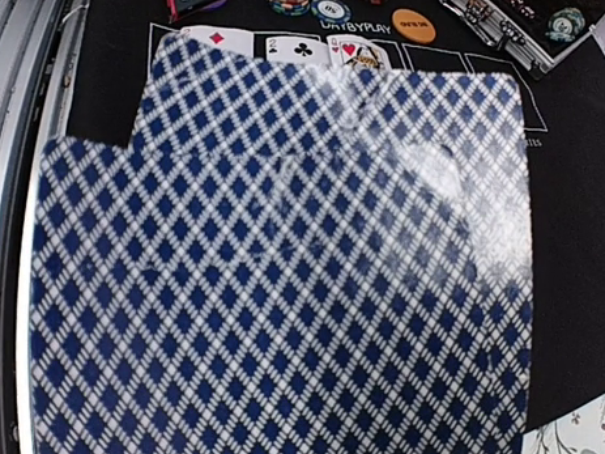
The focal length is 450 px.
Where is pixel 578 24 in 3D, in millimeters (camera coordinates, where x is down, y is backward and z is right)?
(-266, -466, 363)

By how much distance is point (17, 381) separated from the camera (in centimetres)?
21.8

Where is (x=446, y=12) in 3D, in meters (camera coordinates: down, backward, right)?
(-0.240, -0.441, 0.160)

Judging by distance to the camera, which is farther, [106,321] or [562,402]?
[562,402]

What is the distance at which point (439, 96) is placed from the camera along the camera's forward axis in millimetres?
68

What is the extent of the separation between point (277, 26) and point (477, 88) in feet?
1.086

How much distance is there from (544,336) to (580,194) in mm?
165

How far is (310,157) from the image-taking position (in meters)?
0.062

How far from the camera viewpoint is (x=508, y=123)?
6.4cm

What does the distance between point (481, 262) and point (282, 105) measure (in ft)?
0.120

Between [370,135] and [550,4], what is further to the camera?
[550,4]

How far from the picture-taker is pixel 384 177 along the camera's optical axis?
0.206ft

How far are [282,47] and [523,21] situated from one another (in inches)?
12.72

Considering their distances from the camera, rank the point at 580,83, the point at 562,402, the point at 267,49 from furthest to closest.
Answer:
the point at 580,83 > the point at 267,49 > the point at 562,402

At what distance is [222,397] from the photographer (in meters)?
0.052

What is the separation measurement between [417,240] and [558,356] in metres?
0.310

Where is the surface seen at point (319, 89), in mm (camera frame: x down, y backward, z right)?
(-21, -66, 3)

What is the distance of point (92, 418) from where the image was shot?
4.4 cm

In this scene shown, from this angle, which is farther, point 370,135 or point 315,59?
point 315,59

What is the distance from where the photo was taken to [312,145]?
63 millimetres

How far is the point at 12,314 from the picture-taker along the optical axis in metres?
0.233

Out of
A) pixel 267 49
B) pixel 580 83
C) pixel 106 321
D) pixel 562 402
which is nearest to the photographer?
pixel 106 321

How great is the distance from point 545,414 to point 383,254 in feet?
0.978
